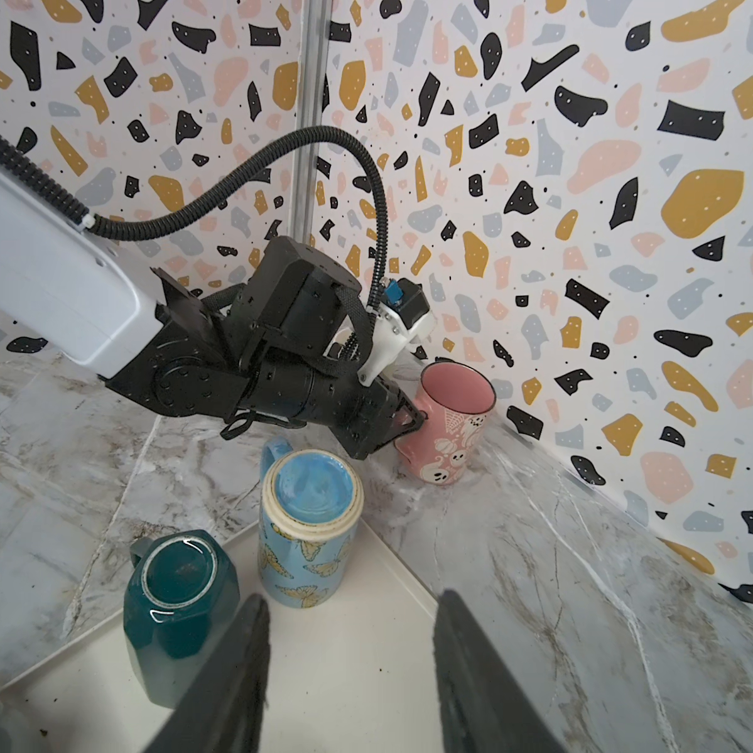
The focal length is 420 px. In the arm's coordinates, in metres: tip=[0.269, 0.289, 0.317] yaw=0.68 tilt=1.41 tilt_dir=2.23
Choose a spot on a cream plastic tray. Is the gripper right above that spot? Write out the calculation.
Cream plastic tray: at (352, 691)
Spot straight below the gripper: below the picture
Gap right in the picture ≈ 0.048 m
Gap up in the picture ≈ 0.088 m
Picture right, in the arm's axes = (cos(yaw), sin(yaw)) = (cos(0.68), sin(0.68)) = (0.778, 0.629)
Picture up, in the arm's axes = (-sin(yaw), cos(yaw)) = (-0.629, 0.778)
Move = gap right × picture right + gap up × picture up = 0.048 × (0.778, 0.629) + 0.088 × (-0.629, 0.778) = (-0.018, 0.099) m
Target = tip + move = (0.269, 0.289) + (-0.018, 0.099) = (0.251, 0.388) m
Distance to move = √((-0.018)² + 0.099²) = 0.101 m
Lined up (within 0.02 m)? 0.101 ≥ 0.02, so no
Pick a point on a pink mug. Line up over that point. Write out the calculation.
Pink mug: at (439, 448)
Spot straight below the gripper: below the picture
Gap right in the picture ≈ 0.139 m
Gap up in the picture ≈ 0.291 m
Picture right, in the arm's axes = (cos(yaw), sin(yaw)) = (cos(0.68), sin(0.68)) = (0.778, 0.629)
Picture up, in the arm's axes = (-sin(yaw), cos(yaw)) = (-0.629, 0.778)
Move = gap right × picture right + gap up × picture up = 0.139 × (0.778, 0.629) + 0.291 × (-0.629, 0.778) = (-0.075, 0.314) m
Target = tip + move = (0.269, 0.289) + (-0.075, 0.314) = (0.194, 0.603) m
Distance to move = √((-0.075)² + 0.314²) = 0.323 m
Lined up before moving (within 0.02 m)? 0.323 ≥ 0.02, so no
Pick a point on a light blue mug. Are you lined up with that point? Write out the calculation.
Light blue mug: at (309, 482)
Spot straight below the gripper: below the picture
Gap right in the picture ≈ -0.004 m
Gap up in the picture ≈ 0.189 m
Picture right, in the arm's axes = (cos(yaw), sin(yaw)) = (cos(0.68), sin(0.68)) = (0.778, 0.629)
Picture up, in the arm's axes = (-sin(yaw), cos(yaw)) = (-0.629, 0.778)
Move = gap right × picture right + gap up × picture up = -0.004 × (0.778, 0.629) + 0.189 × (-0.629, 0.778) = (-0.122, 0.145) m
Target = tip + move = (0.269, 0.289) + (-0.122, 0.145) = (0.147, 0.434) m
Distance to move = √((-0.122)² + 0.145²) = 0.189 m
Lined up (within 0.02 m)? 0.189 ≥ 0.02, so no
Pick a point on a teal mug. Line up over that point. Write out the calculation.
Teal mug: at (184, 591)
Spot straight below the gripper: below the picture
Gap right in the picture ≈ -0.079 m
Gap up in the picture ≈ 0.097 m
Picture right, in the arm's axes = (cos(yaw), sin(yaw)) = (cos(0.68), sin(0.68)) = (0.778, 0.629)
Picture up, in the arm's axes = (-sin(yaw), cos(yaw)) = (-0.629, 0.778)
Move = gap right × picture right + gap up × picture up = -0.079 × (0.778, 0.629) + 0.097 × (-0.629, 0.778) = (-0.122, 0.026) m
Target = tip + move = (0.269, 0.289) + (-0.122, 0.026) = (0.147, 0.315) m
Distance to move = √((-0.122)² + 0.026²) = 0.125 m
Lined up before moving (within 0.02 m)? 0.125 ≥ 0.02, so no
